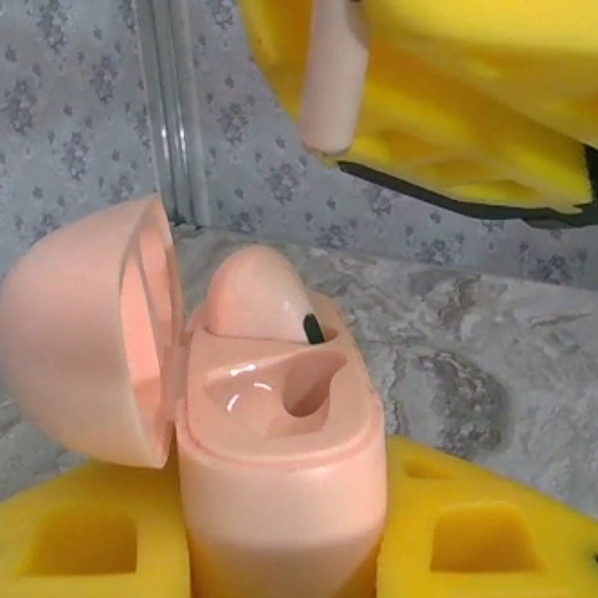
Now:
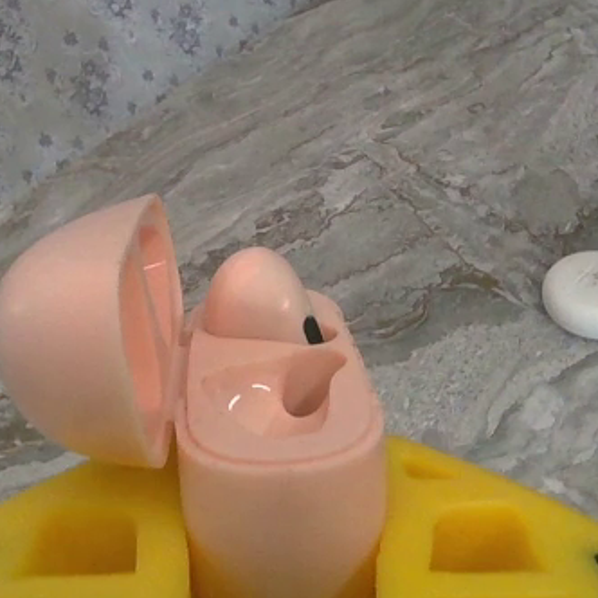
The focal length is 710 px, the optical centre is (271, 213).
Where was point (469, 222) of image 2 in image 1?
hidden
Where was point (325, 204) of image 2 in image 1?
hidden
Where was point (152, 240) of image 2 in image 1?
moved
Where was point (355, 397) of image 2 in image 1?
on the gripper
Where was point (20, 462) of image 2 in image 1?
out of view
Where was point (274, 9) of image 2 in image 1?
hidden
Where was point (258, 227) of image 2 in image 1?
hidden
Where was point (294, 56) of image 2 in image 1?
hidden
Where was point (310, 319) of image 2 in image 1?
on the gripper
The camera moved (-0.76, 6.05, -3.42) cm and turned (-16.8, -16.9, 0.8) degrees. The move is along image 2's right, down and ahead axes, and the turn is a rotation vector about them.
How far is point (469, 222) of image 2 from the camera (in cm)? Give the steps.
Same point in image 1: hidden, so can't triangulate
Depth ≈ 41.6 cm
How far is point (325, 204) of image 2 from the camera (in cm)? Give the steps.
Same point in image 1: hidden, so can't triangulate
Depth ≈ 46.3 cm
